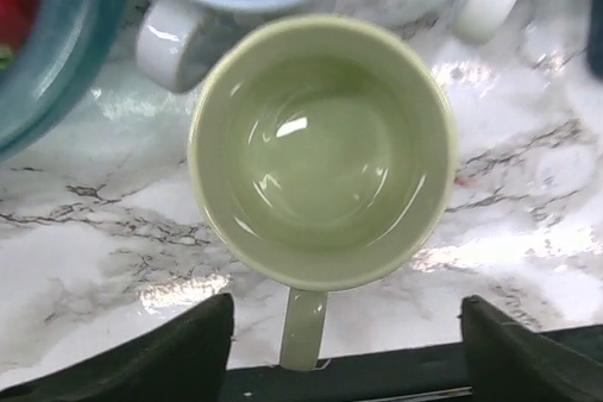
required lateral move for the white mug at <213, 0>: Left
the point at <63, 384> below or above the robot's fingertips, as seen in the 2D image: Below
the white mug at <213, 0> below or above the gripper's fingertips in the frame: Above
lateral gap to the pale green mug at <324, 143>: Left 14 mm
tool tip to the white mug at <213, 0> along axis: 56 mm
